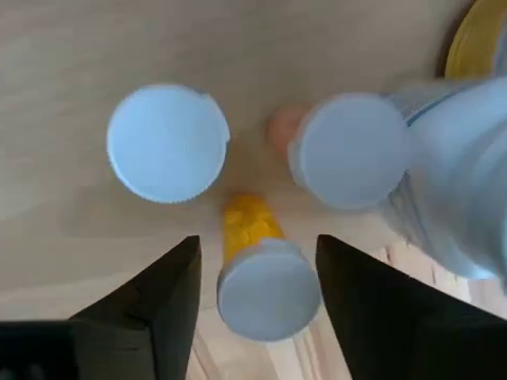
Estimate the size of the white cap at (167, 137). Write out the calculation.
Real size ≈ 2.6 cm
Endpoints: (154, 201), (178, 85)
Apparent size = √((178 − 154)² + (201 − 85)²) = 118 px
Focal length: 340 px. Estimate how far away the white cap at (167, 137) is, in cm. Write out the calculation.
Depth = focal length × real size / apparent size = 340 × 2.6 / 118 = 7.5 cm
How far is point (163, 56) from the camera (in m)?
0.123
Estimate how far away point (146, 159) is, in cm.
7.2
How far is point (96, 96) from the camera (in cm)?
12.6
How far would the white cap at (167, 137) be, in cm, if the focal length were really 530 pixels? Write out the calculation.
Depth = focal length × real size / apparent size = 530 × 2.6 / 118 = 11.7 cm
